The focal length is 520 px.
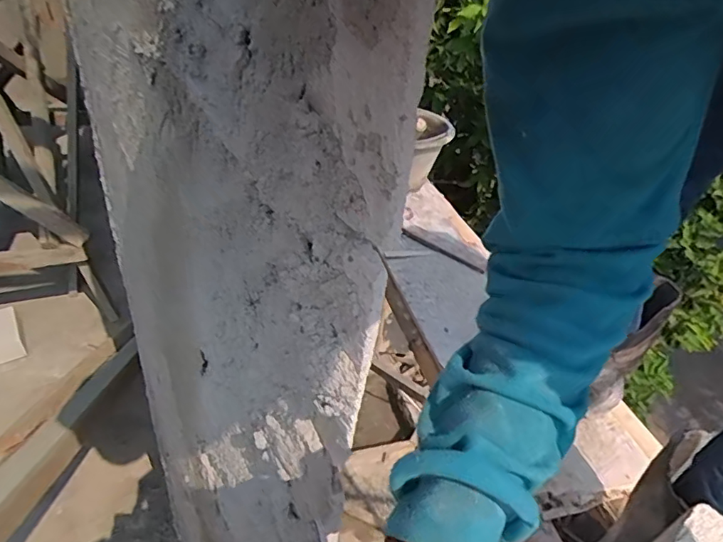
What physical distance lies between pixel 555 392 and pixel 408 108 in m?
0.168

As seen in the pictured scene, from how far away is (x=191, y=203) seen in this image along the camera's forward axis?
41.9cm

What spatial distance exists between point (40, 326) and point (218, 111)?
5.374ft

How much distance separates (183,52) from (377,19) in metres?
0.202

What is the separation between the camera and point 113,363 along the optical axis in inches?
48.51

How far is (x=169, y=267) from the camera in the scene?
1.653ft

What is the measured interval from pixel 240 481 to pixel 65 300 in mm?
1507

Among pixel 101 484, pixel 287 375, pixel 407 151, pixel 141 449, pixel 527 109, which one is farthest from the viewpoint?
pixel 141 449

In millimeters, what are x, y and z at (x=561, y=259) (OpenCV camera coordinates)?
(111, -7, 291)

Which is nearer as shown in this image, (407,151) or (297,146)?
(407,151)

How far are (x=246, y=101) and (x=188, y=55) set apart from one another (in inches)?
3.19

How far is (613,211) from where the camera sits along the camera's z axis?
0.278 metres

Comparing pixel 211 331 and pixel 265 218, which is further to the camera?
pixel 211 331

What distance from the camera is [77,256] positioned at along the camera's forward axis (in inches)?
60.80

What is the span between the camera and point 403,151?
21.3 centimetres

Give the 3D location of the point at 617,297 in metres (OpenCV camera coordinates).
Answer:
(0.146, 0.015, 0.297)

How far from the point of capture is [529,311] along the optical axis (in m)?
0.290

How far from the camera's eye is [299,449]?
39.2 centimetres

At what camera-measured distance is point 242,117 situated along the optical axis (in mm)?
307

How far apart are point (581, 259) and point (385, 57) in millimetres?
166

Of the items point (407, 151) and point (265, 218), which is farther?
point (265, 218)

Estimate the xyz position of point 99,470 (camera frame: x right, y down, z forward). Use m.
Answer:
(-0.675, 0.514, 1.331)

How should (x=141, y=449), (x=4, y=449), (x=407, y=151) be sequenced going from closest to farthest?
(x=407, y=151) → (x=4, y=449) → (x=141, y=449)
